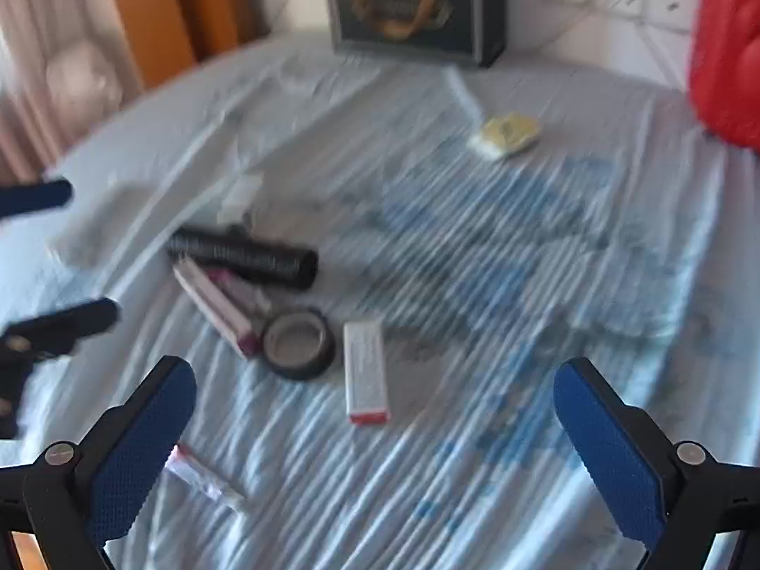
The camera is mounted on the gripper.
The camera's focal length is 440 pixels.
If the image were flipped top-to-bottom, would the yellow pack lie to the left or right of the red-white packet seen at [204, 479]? right
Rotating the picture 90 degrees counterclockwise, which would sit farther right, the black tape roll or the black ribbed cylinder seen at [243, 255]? the black tape roll
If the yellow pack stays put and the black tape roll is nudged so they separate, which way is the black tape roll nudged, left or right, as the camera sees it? left
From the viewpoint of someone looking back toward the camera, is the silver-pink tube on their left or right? right
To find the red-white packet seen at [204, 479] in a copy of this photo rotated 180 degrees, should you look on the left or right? right
